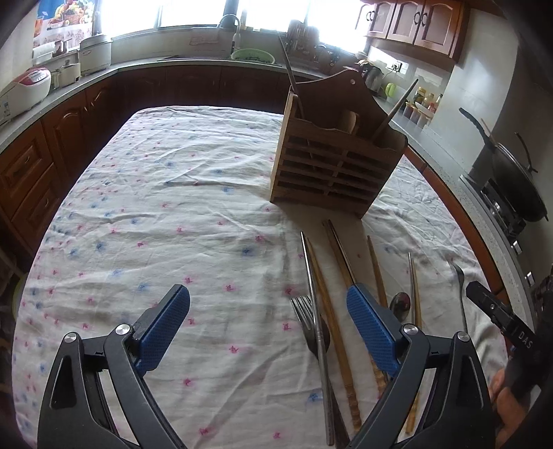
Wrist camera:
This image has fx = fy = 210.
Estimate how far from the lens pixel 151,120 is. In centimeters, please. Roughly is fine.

39 cm

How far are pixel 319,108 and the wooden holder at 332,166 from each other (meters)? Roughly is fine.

0.08 m

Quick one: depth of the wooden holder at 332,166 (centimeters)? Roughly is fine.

23 cm

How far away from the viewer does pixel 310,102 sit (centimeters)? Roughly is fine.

23 cm

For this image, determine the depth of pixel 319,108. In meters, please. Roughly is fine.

0.23 m

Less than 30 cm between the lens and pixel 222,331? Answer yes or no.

yes

